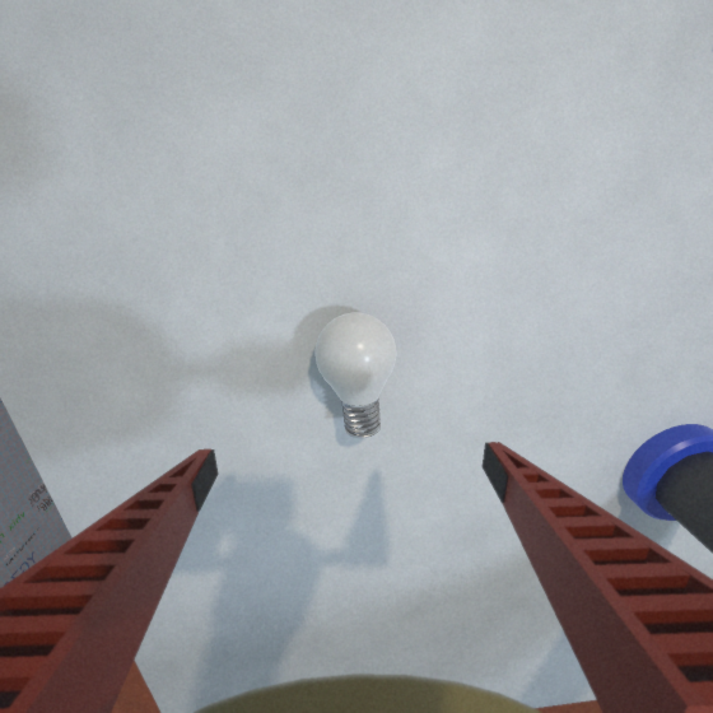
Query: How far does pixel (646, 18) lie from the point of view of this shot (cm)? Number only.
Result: 20.1
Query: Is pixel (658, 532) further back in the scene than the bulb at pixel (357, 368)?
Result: yes
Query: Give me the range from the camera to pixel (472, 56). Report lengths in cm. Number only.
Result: 20.2
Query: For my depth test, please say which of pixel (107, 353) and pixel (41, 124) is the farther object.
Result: pixel (107, 353)
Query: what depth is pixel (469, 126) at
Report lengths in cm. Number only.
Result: 21.5
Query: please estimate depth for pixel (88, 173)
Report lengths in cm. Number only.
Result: 21.0
